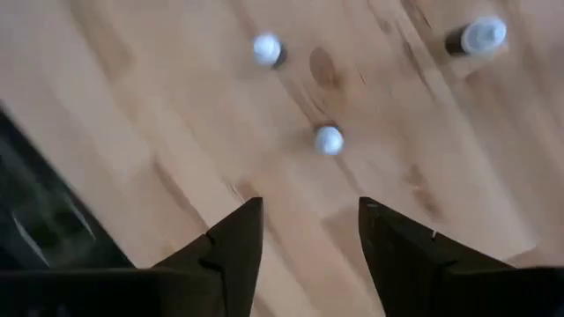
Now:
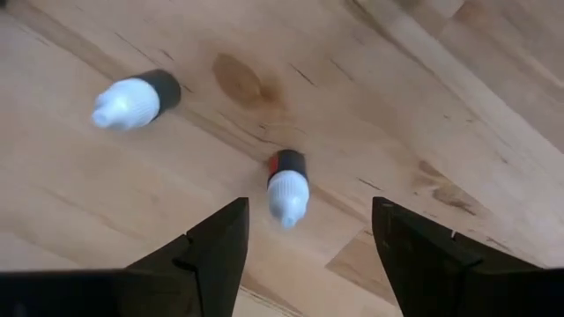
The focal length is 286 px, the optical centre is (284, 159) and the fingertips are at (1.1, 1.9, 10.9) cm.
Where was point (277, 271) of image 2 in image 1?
[286, 213]
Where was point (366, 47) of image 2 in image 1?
[406, 77]
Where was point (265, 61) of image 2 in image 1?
[343, 60]
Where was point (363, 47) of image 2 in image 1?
[404, 76]
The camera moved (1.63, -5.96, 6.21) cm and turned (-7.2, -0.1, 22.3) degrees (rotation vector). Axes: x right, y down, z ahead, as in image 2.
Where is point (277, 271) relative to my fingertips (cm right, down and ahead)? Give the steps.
Same point in image 1: (286, 213)
Lens distortion: small
Corrected for the turn = (286, 213) rotated by (7.2, 0.1, -22.3) degrees = (300, 173)
Disparity in y = 173 - 271 = -98 px
Pixels from centre = 173 - 159 = 14 px
Depth = (focal length * move down - pixels from centre * move ahead) / disparity = (286 * (-5.96) - 14 * 6.21) / (-98) = (-1704.56 - 86.94) / (-98) = -1791.5 / (-98) = 18.3 cm
Right of the camera = (x - centre x) * depth / focal length = (277 - 284) * 18.3 / 286 = -0.4 cm
Down from the camera = (y - centre y) * depth / focal length = (271 - 159) * 18.3 / 286 = 7.2 cm
Offset = (right, down, depth) - fingertips = (-0.4, 7.2, 18.3) - (1.1, 1.9, 10.9) = (-1.5, 5.3, 7.4) cm
Would the fingertips close on that exact spot? no
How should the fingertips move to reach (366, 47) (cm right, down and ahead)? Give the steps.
Same point in image 1: (406, 77)
Lens distortion: small
Corrected for the turn = (406, 77) rotated by (7.2, 0.1, -22.3) degrees = (364, -6)
Disparity in y = -6 - 47 = -53 px
Pixels from centre = -6 - 159 = -165 px
Depth = (focal length * move down - pixels from centre * move ahead) / disparity = (286 * (-5.96) - (-165) * 6.21) / (-53) = (-1704.56 - (-1024.65)) / (-53) = -679.91 / (-53) = 12.8 cm
Right of the camera = (x - centre x) * depth / focal length = (366 - 284) * 12.8 / 286 = 3.7 cm
Down from the camera = (y - centre y) * depth / focal length = (47 - 159) * 12.8 / 286 = -5.0 cm
Offset = (right, down, depth) - fingertips = (3.7, -5.0, 12.8) - (1.1, 1.9, 10.9) = (2.6, -6.9, 1.9) cm
Would the fingertips close on that exact spot? no
